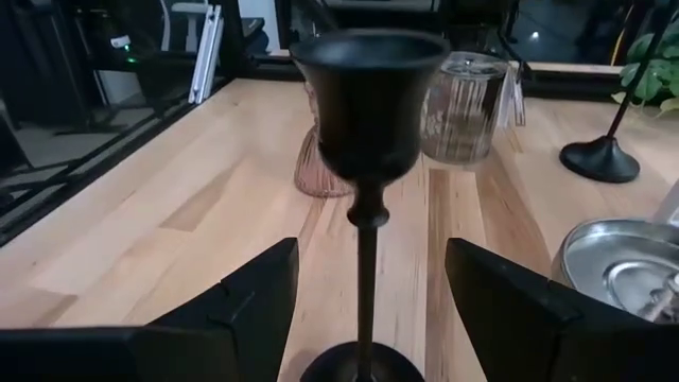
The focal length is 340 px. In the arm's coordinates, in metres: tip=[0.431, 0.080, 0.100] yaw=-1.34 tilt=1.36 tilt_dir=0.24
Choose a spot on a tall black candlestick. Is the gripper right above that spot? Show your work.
Tall black candlestick: at (368, 101)
Where the gripper would land: (378, 251)
Offset right in the picture ≈ -0.005 m
Offset up in the picture ≈ -0.022 m (measured parallel to the ground, though from here the point appears above the landing spot)
Picture right, in the arm's axes = (cos(yaw), sin(yaw)) = (cos(-1.34), sin(-1.34)) = (0.229, -0.973)
Picture up, in the arm's axes = (-sin(yaw), cos(yaw)) = (0.973, 0.229)
Move = offset right · picture right + offset up · picture up = -0.005 · (0.229, -0.973) + (-0.022) · (0.973, 0.229) = (-0.023, 0.000) m
New position = tip + move = (0.431, 0.080) + (-0.023, 0.000) = (0.408, 0.080) m
Length of the move = √((-0.023)² + 0.000²) = 0.023 m
Lined up (within 0.02 m)? 0.023 ≥ 0.02, so no
